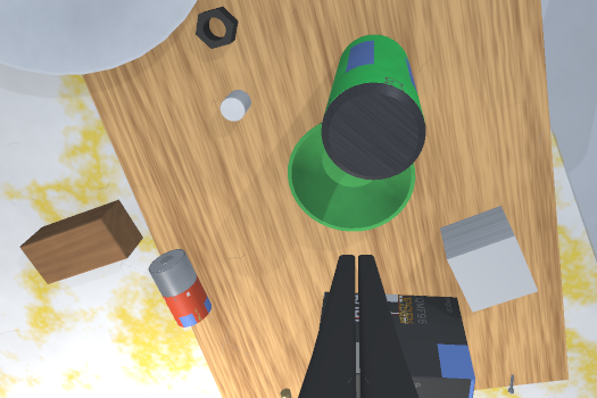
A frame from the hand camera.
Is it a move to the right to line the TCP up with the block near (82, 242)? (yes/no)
no
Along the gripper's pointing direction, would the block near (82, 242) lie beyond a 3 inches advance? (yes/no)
yes
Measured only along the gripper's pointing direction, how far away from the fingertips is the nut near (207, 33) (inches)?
~8.8 inches
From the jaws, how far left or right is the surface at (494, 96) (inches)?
4.2 inches right
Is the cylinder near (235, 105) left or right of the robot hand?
left
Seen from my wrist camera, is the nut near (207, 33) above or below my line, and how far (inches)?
1.5 inches up
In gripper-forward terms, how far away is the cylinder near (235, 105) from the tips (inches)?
~8.3 inches
